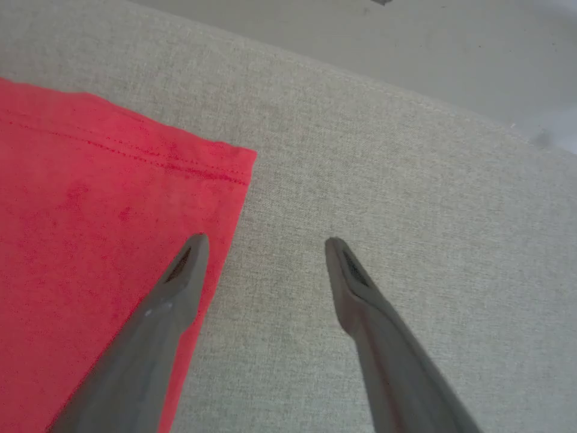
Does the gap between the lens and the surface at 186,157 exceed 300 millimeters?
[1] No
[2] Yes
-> 1
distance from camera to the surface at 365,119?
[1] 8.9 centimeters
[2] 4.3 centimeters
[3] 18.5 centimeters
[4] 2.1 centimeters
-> 3
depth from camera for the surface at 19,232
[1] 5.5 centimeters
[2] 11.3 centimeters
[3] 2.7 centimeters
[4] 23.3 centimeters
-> 2
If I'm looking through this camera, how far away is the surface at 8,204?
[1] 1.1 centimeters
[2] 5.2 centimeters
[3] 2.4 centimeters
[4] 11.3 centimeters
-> 4
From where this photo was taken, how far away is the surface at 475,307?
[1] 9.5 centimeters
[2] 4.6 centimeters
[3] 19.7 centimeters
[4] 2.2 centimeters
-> 3
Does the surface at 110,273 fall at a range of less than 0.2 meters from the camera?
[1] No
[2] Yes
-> 2
